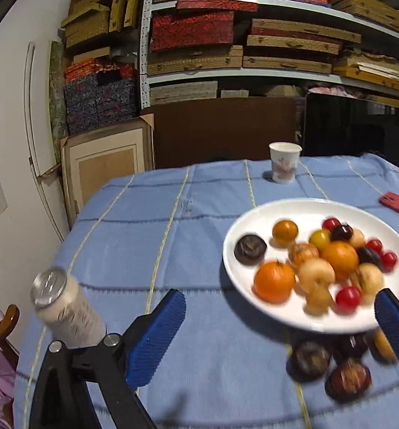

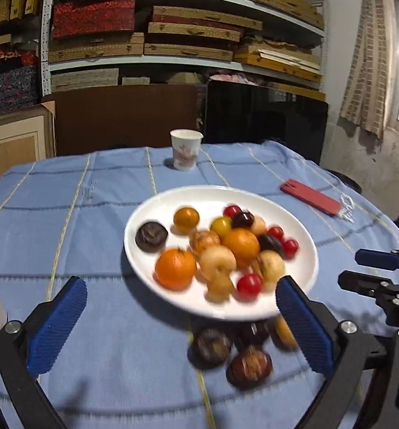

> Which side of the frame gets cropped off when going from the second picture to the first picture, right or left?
right
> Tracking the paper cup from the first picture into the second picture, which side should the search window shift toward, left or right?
left
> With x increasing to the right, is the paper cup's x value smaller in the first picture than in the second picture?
no
